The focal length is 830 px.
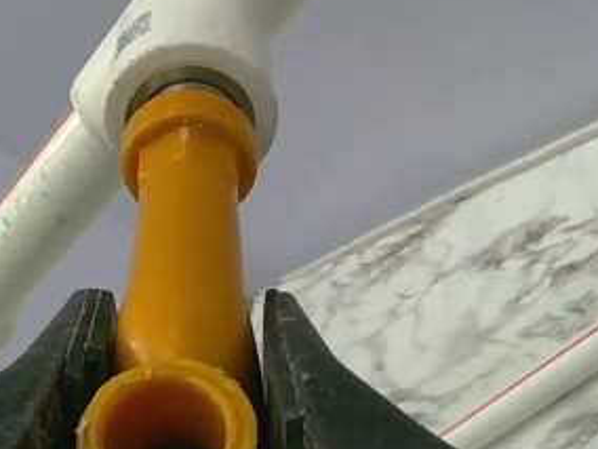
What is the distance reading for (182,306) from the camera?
0.122 meters

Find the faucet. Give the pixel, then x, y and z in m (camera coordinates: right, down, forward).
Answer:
[180, 235], at (-0.020, 0.002, 0.135)

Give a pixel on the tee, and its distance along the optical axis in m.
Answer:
(182, 47), 0.164 m

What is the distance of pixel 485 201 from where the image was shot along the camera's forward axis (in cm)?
74.4

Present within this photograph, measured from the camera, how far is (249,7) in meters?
0.179

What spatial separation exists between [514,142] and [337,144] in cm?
15.8

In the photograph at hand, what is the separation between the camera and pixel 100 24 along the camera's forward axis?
71.6cm

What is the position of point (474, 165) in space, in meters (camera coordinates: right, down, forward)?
(0.157, -0.054, 0.762)

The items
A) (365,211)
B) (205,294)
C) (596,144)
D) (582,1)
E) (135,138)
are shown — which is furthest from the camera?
(365,211)

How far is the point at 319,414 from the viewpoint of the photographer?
0.090m

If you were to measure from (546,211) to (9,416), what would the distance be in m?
0.628

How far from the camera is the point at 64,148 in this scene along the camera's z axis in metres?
0.214

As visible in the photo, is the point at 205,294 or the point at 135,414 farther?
the point at 205,294

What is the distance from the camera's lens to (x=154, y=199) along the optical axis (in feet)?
0.471

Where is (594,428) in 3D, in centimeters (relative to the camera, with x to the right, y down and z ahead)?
(18.1, 12.5, 52.5)

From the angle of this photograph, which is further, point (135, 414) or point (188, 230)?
point (188, 230)

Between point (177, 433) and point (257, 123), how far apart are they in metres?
0.083

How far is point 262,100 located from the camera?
6.71 inches

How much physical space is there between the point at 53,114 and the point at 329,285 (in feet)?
1.106
